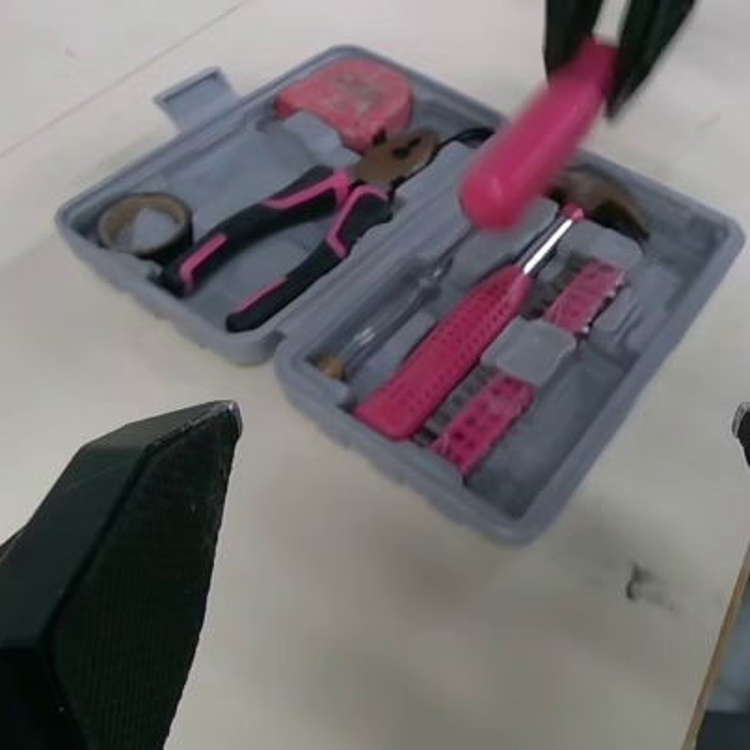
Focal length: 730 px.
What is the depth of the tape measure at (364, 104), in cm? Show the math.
True size ~ 6.2 cm
Endpoints: (303, 77), (408, 124)
Apparent size = sqrt((408 - 303)**2 + (124 - 77)**2) = 115 px
Distance from the camera = focal length * true size / apparent size = 730 * 6.2 / 115 = 39.4 cm
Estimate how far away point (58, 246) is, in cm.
32.4
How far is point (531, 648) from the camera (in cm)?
23.3
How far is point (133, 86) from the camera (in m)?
0.403
